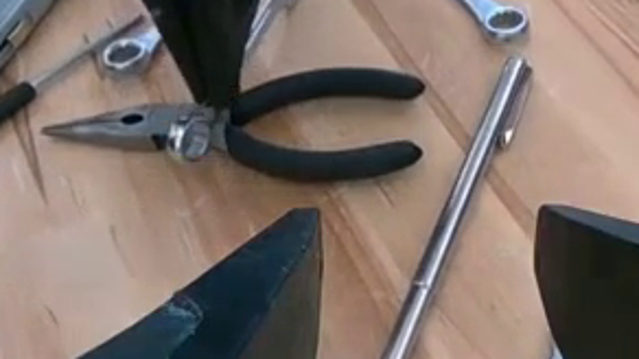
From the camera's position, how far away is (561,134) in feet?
0.866

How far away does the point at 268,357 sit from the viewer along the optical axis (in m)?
0.073

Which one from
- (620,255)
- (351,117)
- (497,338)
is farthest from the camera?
(351,117)

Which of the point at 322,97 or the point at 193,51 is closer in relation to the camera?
the point at 193,51

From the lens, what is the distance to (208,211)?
272 mm

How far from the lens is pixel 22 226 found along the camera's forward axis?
284mm

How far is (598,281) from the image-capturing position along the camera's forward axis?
87 mm

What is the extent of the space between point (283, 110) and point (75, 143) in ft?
0.291

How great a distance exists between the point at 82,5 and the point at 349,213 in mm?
191

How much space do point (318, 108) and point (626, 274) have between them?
0.220 metres

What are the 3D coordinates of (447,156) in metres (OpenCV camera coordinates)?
(0.049, -0.009, 0.268)

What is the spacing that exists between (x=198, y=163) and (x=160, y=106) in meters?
0.030

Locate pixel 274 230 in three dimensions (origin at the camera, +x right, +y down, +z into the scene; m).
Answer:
(-0.006, 0.007, 0.096)

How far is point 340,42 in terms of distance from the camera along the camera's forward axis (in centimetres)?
31.3

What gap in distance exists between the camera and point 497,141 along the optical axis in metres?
0.265

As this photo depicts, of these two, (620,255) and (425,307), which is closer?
(620,255)

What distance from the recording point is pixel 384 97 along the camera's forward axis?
288 mm

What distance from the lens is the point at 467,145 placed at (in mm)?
269

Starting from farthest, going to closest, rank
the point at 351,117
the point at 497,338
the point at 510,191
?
1. the point at 351,117
2. the point at 510,191
3. the point at 497,338

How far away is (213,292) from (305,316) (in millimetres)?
17

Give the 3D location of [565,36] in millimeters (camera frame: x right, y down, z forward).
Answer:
(106, -61, 293)

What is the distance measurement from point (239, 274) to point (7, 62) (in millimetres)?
301

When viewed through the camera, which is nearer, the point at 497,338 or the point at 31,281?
the point at 497,338
